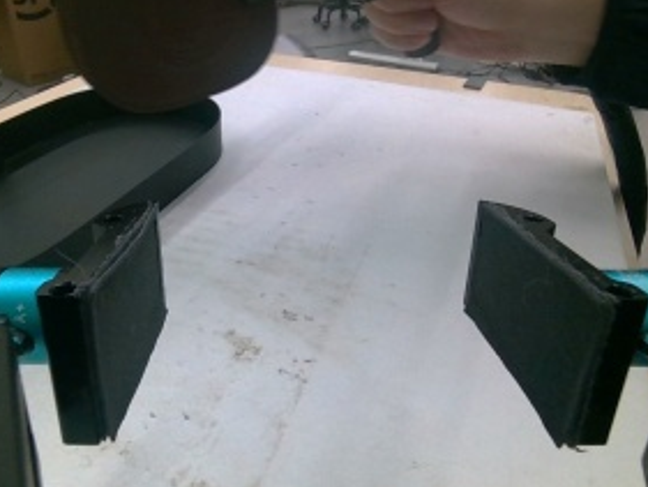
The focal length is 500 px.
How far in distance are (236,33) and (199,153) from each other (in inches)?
4.55

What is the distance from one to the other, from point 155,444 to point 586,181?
0.352 metres

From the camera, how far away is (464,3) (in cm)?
29.4

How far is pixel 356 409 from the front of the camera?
214 mm

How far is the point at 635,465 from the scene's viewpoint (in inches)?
8.10

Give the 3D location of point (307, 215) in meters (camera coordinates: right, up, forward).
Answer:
(-0.012, 0.018, 0.331)

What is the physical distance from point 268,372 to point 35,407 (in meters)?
0.100

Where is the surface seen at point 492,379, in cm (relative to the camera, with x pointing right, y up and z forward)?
(7.4, -6.0, 23.3)

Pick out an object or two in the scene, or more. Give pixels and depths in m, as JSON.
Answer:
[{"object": "tray", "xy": [14, 220], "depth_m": 0.305}, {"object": "wallet", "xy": [153, 24], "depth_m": 0.229}]

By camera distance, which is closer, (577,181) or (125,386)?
(125,386)

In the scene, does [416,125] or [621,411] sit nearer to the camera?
[621,411]

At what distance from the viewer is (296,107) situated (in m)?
0.488

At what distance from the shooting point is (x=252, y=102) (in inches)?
19.33

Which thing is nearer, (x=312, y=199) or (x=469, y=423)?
(x=469, y=423)

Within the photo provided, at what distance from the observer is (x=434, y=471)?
0.639ft

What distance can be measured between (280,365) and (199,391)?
1.50 inches

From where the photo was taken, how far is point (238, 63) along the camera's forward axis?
26.4 cm

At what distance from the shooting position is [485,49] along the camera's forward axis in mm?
322
